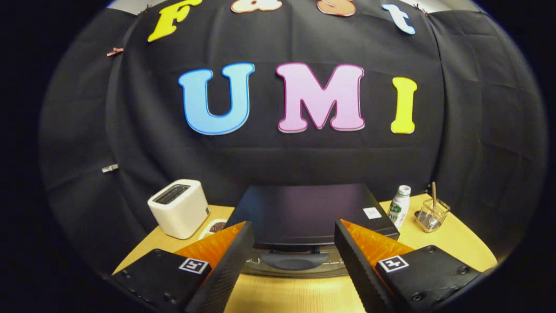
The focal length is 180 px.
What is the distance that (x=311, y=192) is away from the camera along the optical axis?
431mm

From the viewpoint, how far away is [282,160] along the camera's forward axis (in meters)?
0.711

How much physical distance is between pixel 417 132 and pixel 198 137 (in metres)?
1.014

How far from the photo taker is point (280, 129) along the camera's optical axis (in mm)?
673

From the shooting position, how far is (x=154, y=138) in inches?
25.24

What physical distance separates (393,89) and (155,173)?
1171 millimetres

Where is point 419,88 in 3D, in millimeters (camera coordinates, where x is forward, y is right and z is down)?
(589, 679, -377)

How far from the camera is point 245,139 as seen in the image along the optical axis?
68.9 centimetres

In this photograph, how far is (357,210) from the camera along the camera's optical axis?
0.330 metres

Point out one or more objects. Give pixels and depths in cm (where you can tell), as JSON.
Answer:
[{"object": "table", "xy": [281, 304]}, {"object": "plate", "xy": [215, 227], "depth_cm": 56.1}, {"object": "toaster oven", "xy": [313, 213], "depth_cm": 34.4}]

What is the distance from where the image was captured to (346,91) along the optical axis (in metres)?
0.618

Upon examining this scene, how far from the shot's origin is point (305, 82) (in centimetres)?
61.3

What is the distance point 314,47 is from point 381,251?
0.747 meters

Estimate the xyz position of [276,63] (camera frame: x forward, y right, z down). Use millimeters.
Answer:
(593, -15, -407)

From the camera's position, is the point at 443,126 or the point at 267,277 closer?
the point at 267,277

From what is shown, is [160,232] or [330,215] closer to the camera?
[330,215]

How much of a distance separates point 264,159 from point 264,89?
0.319 metres

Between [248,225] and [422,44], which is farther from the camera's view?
[422,44]
